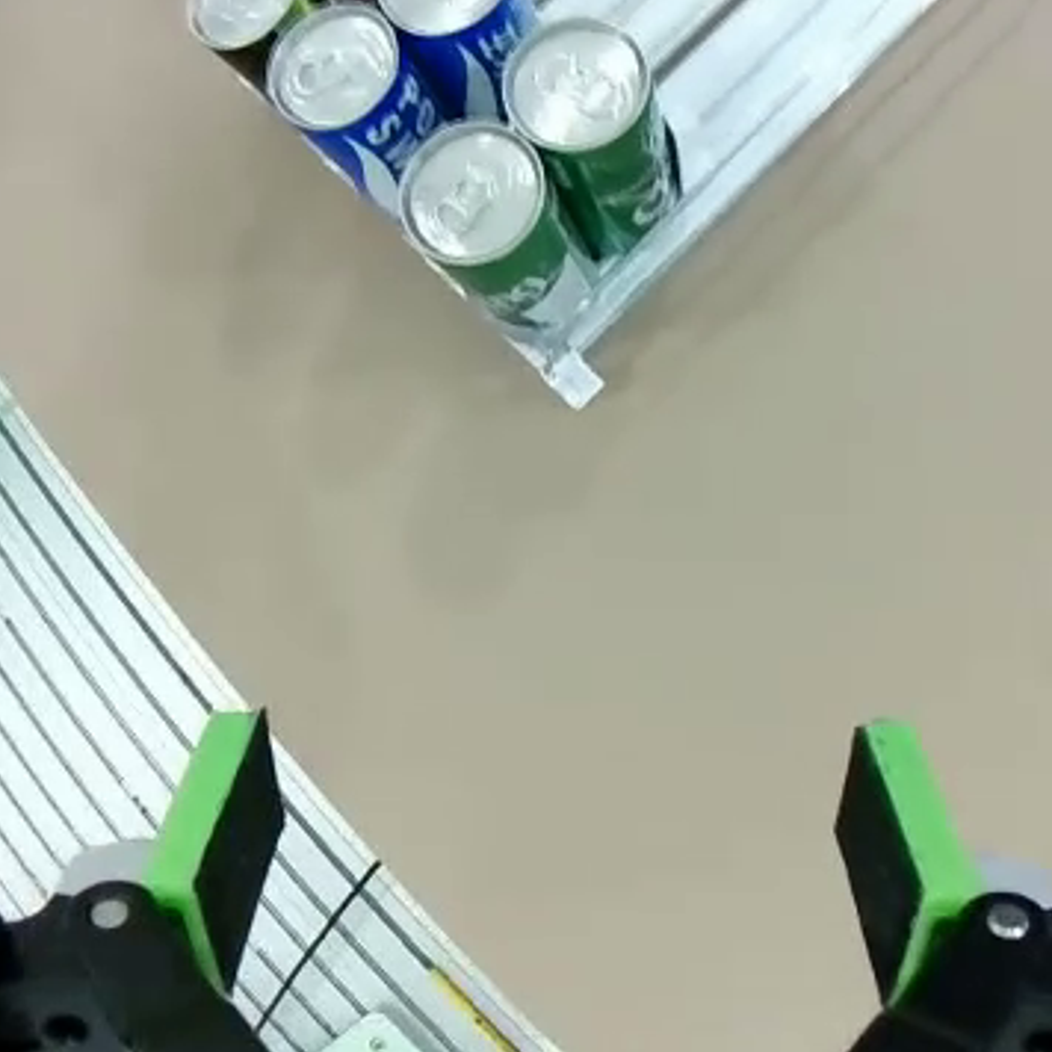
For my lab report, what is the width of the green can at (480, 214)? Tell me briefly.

About 1.9 inches.

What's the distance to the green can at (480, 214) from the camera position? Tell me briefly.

Roughly 14.1 inches from the viewpoint.

